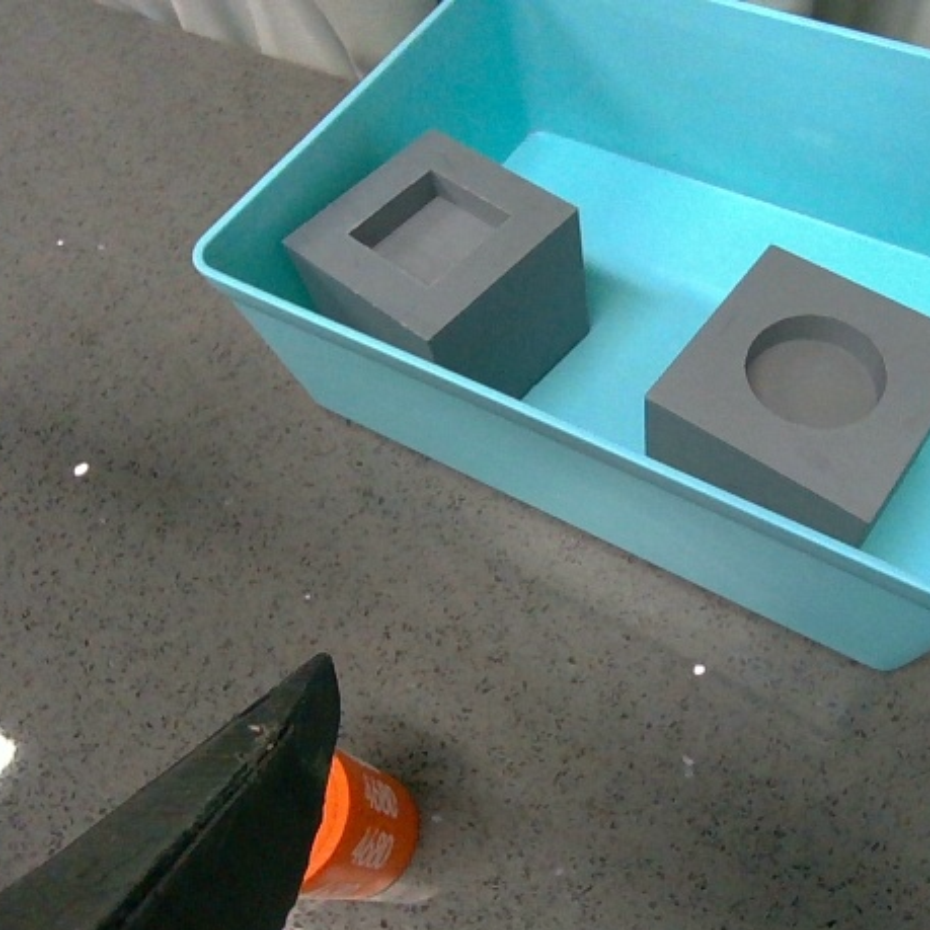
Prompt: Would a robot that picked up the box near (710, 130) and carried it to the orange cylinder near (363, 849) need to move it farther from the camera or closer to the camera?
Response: closer

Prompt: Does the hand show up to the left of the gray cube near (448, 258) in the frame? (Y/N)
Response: N

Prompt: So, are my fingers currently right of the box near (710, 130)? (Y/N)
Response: N

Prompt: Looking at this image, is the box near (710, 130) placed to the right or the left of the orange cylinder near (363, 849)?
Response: right

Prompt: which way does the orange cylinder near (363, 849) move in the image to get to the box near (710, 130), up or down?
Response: up

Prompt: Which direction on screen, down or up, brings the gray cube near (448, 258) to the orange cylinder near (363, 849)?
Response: down

